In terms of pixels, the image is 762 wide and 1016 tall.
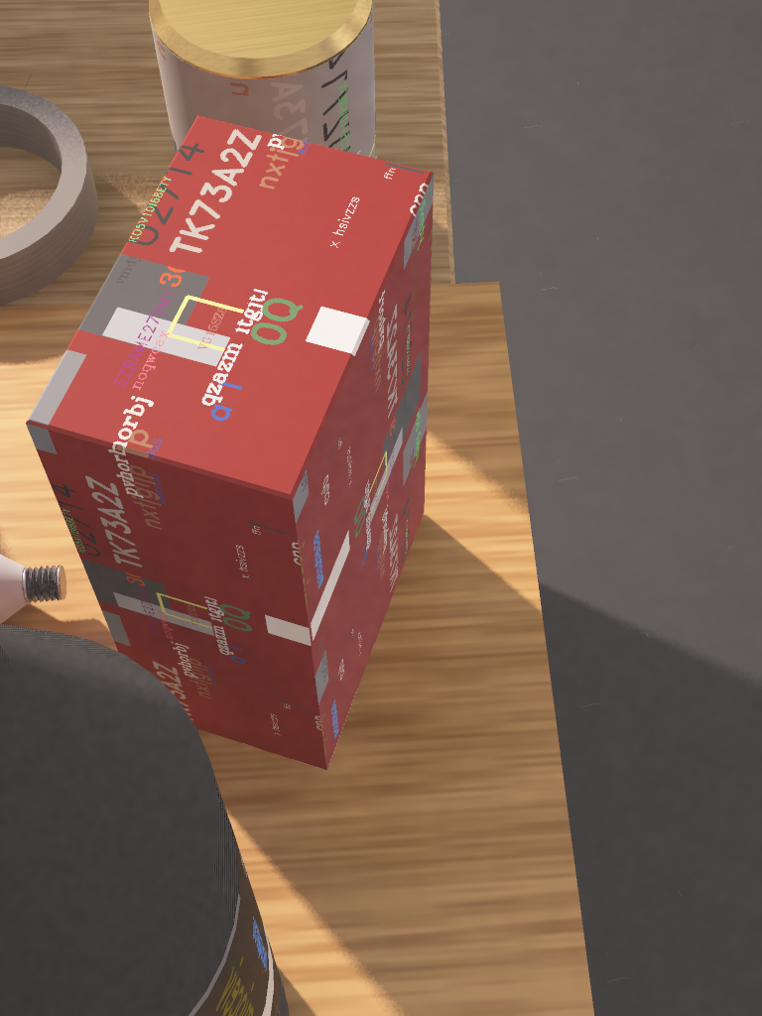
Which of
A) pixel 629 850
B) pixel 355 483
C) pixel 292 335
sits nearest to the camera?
pixel 292 335

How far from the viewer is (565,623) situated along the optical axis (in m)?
1.426

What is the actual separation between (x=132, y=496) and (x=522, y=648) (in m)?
0.179

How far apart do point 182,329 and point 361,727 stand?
172 millimetres

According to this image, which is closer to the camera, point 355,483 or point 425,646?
point 355,483

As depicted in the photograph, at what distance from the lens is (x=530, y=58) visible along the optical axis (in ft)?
6.032

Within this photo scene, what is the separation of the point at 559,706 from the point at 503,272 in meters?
0.546

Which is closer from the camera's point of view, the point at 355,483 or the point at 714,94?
the point at 355,483

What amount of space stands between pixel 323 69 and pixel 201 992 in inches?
11.87

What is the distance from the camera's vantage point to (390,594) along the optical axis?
46.7 centimetres

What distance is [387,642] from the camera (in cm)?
46.4

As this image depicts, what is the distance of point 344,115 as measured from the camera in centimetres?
47.9

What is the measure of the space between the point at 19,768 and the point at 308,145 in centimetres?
20.1

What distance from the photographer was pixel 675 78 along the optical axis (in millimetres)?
1816

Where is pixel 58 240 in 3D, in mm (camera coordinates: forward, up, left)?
(531, 100, 121)

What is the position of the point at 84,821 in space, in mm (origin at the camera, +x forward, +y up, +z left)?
(210, -46, 44)

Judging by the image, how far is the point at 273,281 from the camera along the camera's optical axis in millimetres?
329

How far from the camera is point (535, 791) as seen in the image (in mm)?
438

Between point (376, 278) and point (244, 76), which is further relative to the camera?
point (244, 76)

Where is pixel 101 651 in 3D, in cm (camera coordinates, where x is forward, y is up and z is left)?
(24.8, -2.5, 4.9)

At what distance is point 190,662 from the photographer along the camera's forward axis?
1.316ft

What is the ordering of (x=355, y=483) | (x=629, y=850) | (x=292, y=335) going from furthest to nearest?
(x=629, y=850) > (x=355, y=483) > (x=292, y=335)

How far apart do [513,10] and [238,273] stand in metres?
1.681
